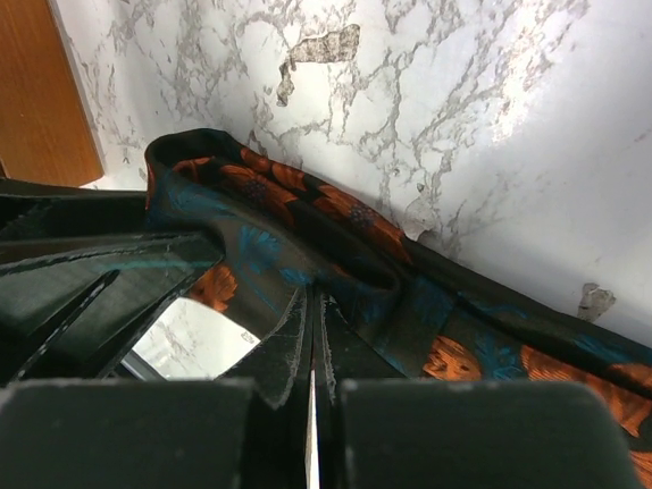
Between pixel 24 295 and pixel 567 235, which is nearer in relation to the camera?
pixel 567 235

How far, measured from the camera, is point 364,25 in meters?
0.117

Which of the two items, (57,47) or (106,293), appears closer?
(106,293)

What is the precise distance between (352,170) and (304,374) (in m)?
0.079

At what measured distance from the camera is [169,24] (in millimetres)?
167

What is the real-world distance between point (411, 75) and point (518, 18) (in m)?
0.029

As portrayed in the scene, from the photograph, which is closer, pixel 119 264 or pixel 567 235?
pixel 567 235

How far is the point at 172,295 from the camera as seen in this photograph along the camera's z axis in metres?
0.161

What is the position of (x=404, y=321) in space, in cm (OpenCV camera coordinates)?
(2.3, 2.3, 13.2)

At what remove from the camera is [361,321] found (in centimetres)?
13.3

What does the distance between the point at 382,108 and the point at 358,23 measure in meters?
0.023

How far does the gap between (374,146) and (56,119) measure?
0.643 ft

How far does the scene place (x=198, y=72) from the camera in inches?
6.65

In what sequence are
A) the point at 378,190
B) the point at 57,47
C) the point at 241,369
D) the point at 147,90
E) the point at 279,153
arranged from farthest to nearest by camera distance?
the point at 57,47 → the point at 147,90 → the point at 279,153 → the point at 378,190 → the point at 241,369

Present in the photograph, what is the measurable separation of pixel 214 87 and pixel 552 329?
140 mm

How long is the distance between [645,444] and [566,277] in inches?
1.63

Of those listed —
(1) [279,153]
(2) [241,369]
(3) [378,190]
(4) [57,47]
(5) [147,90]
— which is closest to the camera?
(2) [241,369]

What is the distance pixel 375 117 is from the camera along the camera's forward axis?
128 millimetres

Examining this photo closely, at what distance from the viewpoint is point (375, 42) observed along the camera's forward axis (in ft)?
0.384

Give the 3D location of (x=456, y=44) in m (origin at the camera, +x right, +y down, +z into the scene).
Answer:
(0.031, -0.047, 0.104)

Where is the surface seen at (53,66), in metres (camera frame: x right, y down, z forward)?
(-0.143, -0.094, 0.228)

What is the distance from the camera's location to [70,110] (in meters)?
0.242

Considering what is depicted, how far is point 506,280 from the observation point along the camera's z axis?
12.6 centimetres
